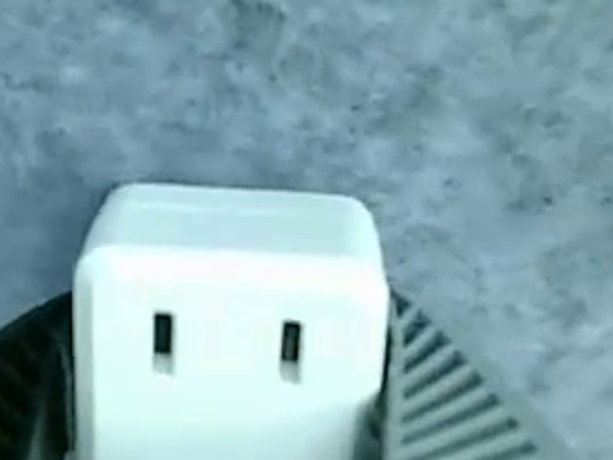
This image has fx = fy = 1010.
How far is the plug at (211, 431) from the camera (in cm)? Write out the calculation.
Physical span ~ 3.1 cm
Edges: (78, 424), (357, 440)
Span in pixels = sqrt((357 - 78)**2 + (440 - 424)**2) = 279 px
Depth = focal length * physical span / span in pixels = 1010 * 3.1 / 279 = 11.2 cm
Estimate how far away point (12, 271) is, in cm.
12.5
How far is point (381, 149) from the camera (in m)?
0.121
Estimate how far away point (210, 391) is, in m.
0.109
